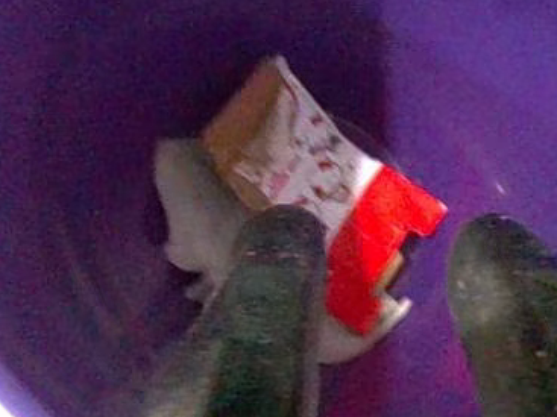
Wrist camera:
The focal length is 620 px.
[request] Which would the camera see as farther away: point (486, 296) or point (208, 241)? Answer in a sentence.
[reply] Seen from the camera, of point (486, 296) and point (208, 241) the further one is point (208, 241).
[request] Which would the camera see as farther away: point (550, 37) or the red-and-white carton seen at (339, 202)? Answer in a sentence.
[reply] Seen from the camera, of point (550, 37) and the red-and-white carton seen at (339, 202) the further one is the red-and-white carton seen at (339, 202).
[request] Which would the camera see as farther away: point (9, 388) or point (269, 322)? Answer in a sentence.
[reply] Seen from the camera, of point (9, 388) and point (269, 322) the further one is point (9, 388).
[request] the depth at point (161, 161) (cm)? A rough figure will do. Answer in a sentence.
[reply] As far as I can tell, point (161, 161) is 38 cm from the camera.
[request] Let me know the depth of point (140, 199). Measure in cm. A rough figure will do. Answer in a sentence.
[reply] The estimated depth of point (140, 199) from the camera is 35 cm.
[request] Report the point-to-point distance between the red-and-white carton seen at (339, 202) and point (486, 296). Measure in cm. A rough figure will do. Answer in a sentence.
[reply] The straight-line distance between the red-and-white carton seen at (339, 202) and point (486, 296) is 36 cm.
